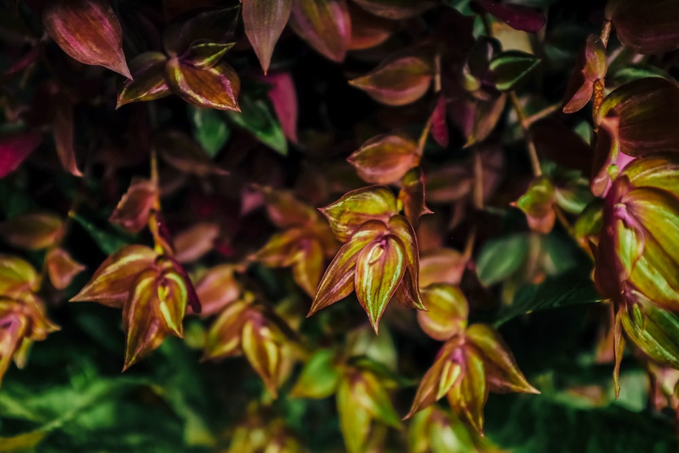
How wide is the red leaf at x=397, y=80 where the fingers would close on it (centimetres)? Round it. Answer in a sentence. For the red leaf at x=397, y=80, the width is 2 centimeters.
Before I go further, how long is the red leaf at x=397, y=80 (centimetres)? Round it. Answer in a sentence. The longest measurement of the red leaf at x=397, y=80 is around 4 centimeters.
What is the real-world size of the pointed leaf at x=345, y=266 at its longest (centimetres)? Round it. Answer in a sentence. In real life, the pointed leaf at x=345, y=266 is about 5 centimeters long.
